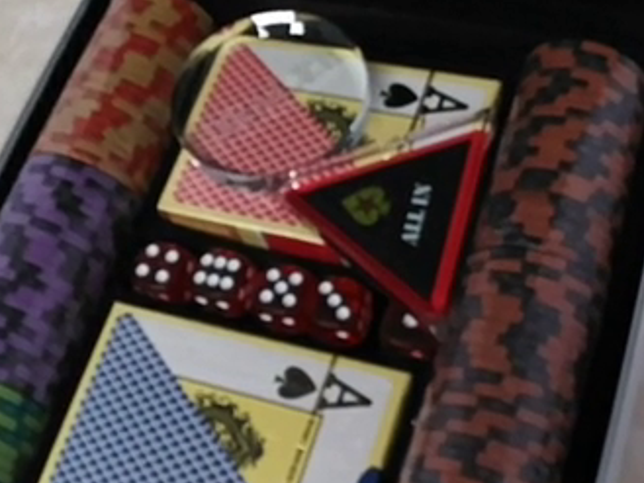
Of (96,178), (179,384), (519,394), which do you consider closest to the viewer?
(519,394)

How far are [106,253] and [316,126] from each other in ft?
0.238

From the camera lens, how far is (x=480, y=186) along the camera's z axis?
0.278 meters

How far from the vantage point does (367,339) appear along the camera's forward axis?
28.3 centimetres

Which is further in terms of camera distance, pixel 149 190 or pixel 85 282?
pixel 149 190

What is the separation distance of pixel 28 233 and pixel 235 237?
6.1 cm

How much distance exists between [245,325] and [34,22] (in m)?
0.174

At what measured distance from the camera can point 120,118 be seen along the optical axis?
0.988 ft

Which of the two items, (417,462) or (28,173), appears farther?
(28,173)

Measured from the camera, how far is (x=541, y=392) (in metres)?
0.234

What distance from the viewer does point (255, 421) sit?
0.261m

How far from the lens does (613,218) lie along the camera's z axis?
25.8 centimetres

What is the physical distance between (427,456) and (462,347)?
0.029m

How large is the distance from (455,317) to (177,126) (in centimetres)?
10.9

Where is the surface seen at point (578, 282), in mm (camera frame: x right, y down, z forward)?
(65, 10, 247)

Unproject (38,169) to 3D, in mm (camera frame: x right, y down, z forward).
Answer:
(-85, -22, 294)

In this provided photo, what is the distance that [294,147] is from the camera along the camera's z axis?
297mm

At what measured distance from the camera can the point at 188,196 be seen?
30.1cm

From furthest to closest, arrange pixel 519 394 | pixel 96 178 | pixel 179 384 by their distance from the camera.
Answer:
pixel 96 178, pixel 179 384, pixel 519 394

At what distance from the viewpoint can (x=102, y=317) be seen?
29.1cm

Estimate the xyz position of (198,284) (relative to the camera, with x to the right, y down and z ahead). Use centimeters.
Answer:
(-3.6, 1.2, 29.1)

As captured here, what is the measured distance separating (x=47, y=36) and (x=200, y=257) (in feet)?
0.451

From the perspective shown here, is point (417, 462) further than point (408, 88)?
No
